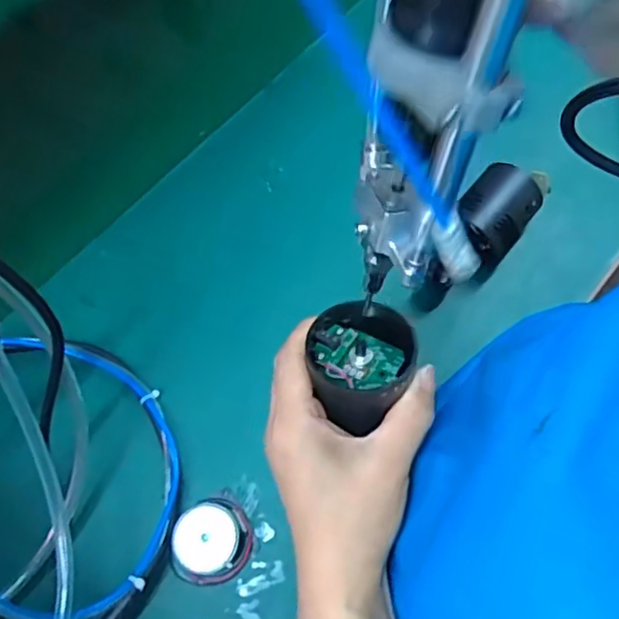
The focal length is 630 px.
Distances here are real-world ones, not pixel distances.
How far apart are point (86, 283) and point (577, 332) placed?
0.41 meters

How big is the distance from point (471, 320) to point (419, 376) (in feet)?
0.71

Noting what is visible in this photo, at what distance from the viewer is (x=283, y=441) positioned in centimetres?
29.4

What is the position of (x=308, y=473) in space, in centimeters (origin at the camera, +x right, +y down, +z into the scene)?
(0.0, 7.4, 28.6)

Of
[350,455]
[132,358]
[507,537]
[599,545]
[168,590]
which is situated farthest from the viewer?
[132,358]

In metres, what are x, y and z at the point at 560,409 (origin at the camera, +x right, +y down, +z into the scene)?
(0.079, 0.031, 0.196)

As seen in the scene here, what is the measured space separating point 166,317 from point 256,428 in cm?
11.8

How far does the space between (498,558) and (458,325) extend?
1.142 feet

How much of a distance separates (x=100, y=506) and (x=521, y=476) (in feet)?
1.21

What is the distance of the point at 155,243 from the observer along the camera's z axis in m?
0.54

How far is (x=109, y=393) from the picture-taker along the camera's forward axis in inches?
19.84

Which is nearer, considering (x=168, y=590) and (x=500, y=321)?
(x=168, y=590)

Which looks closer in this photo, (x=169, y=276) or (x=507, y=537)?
(x=507, y=537)

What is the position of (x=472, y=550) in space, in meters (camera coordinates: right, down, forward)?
(0.050, 0.073, 0.192)

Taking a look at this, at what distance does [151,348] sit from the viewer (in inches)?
20.18

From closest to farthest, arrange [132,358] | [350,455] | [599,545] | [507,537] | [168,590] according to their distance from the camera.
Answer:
[599,545] < [507,537] < [350,455] < [168,590] < [132,358]

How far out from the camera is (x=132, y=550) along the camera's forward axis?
0.47 m

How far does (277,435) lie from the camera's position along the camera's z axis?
298mm

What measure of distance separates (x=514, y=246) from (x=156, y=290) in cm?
29.7

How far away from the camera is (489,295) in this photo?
1.689 ft

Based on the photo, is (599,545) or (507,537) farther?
(507,537)

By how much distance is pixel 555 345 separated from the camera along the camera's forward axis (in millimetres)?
235

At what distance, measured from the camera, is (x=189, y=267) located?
0.55 meters
